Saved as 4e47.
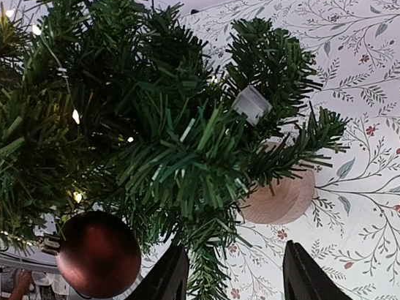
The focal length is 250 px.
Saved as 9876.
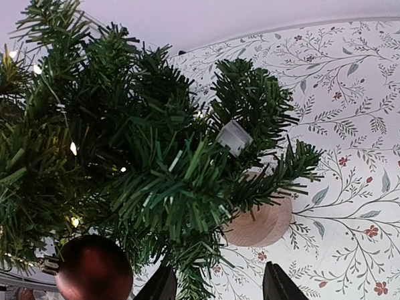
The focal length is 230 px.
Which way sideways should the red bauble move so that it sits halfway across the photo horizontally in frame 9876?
Right.

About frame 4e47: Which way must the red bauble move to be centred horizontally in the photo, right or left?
Right.

